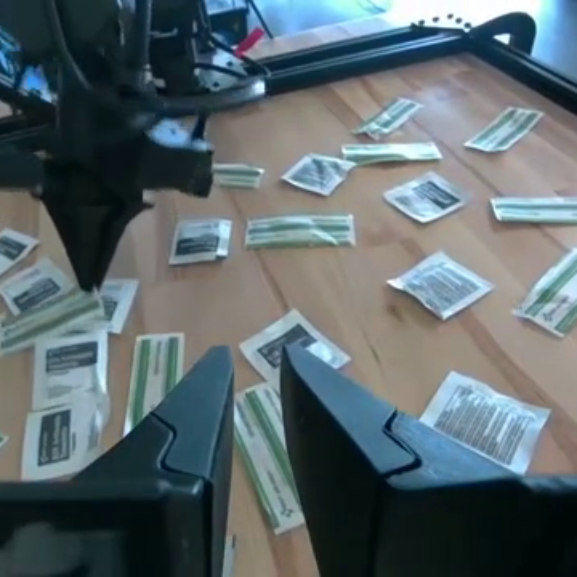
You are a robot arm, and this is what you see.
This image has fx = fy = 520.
- Suppose the picture were reflected as in a mirror. Where would the white packet at (441, 282) sit relative to the gripper, left or right?
= left
- If the camera pans left, does the white packet at (441, 282) leave the frame later or earlier than whatever is at the centre right now?
= earlier
